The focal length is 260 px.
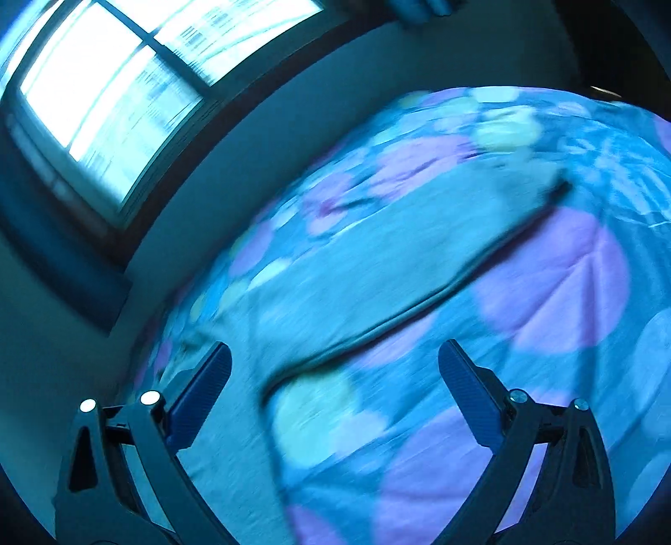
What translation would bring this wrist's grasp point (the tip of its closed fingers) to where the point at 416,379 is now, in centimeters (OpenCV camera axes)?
(5.6, 3.9, 3.4)

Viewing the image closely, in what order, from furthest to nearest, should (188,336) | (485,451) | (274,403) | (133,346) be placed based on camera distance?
(133,346)
(188,336)
(274,403)
(485,451)

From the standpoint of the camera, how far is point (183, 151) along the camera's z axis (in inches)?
23.01

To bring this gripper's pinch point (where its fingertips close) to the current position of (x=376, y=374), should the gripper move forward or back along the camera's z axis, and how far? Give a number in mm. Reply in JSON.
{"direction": "forward", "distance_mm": 58}

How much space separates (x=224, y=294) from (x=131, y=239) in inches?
19.56

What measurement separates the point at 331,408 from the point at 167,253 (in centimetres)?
77.4

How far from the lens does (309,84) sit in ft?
1.938

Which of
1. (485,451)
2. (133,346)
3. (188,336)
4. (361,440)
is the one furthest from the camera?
(133,346)

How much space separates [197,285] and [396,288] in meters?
0.617

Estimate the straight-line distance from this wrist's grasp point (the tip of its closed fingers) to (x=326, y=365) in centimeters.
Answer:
11.0

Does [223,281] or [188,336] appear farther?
[223,281]

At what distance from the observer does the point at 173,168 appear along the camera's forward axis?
59.9 cm

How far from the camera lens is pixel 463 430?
116 millimetres

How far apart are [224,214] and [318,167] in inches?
12.85

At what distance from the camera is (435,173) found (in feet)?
0.940

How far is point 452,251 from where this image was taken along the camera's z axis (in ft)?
0.672

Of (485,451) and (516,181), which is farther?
(516,181)

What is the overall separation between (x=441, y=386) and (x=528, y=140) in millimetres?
276

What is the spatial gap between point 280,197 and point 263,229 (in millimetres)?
123

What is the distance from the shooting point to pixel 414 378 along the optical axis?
16.4 cm

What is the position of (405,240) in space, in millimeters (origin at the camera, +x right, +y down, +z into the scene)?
(70, -31, 252)

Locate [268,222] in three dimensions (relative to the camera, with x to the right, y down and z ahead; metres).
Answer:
(-0.151, -0.110, 0.564)

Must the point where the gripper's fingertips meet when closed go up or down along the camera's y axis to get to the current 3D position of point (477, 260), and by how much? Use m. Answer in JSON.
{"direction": "up", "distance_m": 0.045}

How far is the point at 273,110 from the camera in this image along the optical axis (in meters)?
0.604

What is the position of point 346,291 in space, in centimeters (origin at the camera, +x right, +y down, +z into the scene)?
(1.1, 2.0, 26.1)

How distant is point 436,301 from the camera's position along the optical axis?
0.192 m

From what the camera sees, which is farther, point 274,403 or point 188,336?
point 188,336
